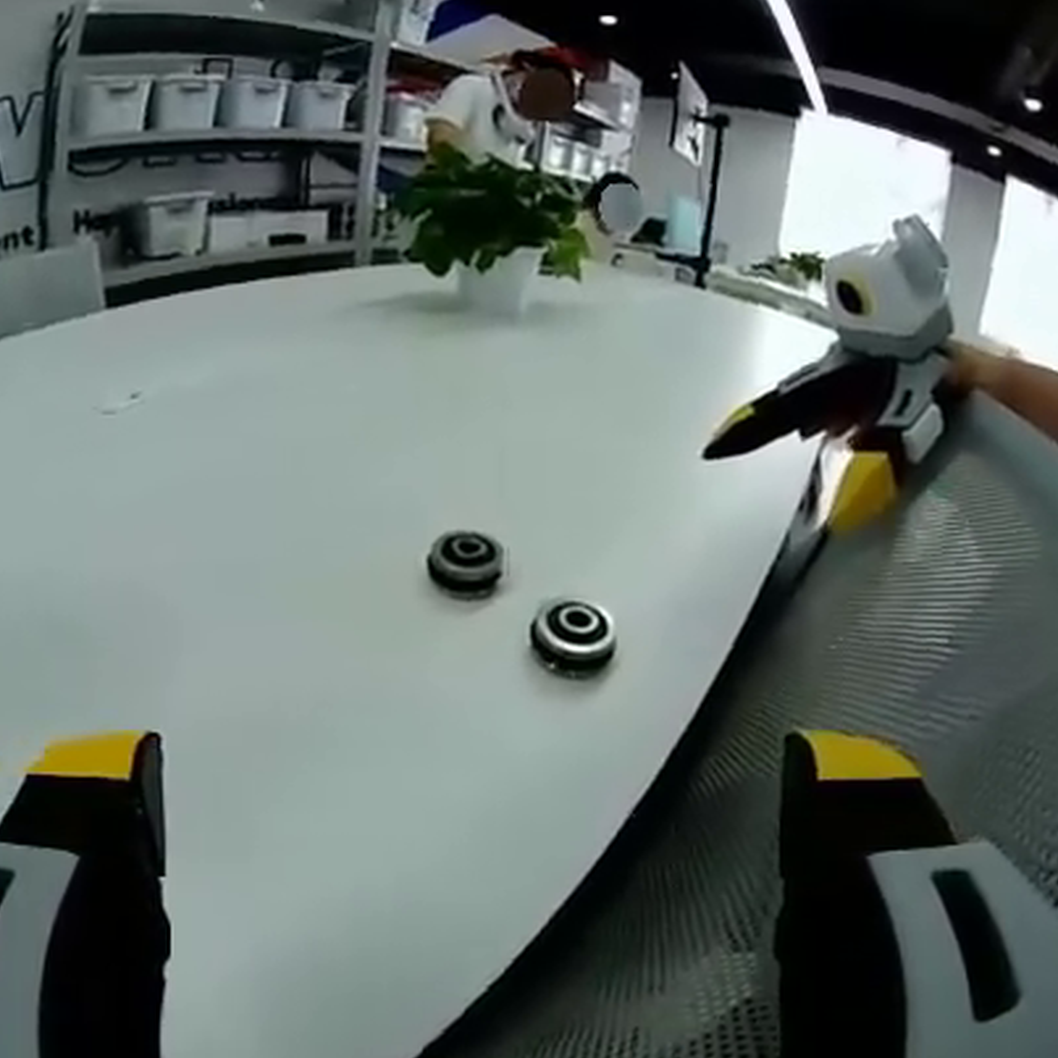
Input: Depth to the green plant @ (x=473, y=213), please. Report lengths in centimeters. Roughly is fine. Tell me briefly.
Output: I'd estimate 85 cm.
Input: I'm wondering whether the small metal wheel @ (x=468, y=563) is less wide than 9.1 cm. (yes/no)
Output: yes
